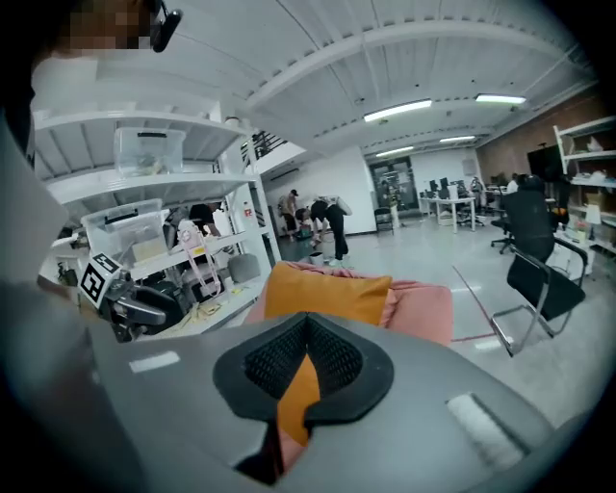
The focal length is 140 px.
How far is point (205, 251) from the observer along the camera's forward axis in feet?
2.360

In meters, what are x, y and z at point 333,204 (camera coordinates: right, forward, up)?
(0.428, 2.459, 0.607)

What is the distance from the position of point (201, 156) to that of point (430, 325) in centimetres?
182.7

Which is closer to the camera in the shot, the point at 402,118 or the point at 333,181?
the point at 402,118

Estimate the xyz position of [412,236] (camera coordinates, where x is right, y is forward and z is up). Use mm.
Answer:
(2498, 3085, 80)

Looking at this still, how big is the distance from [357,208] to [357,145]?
186.3 cm

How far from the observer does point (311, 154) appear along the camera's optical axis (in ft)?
12.936

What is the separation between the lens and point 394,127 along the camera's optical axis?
288.6 cm

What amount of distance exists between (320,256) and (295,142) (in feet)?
8.073

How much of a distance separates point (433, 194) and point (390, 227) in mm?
1702

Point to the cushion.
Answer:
(327,295)

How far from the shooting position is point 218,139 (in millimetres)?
949

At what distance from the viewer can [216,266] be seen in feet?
3.316

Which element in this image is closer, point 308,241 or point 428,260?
point 428,260

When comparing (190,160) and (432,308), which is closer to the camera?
(432,308)

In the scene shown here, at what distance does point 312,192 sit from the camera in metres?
4.623

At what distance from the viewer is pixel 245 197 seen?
4.876 ft

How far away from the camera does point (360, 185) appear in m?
3.991
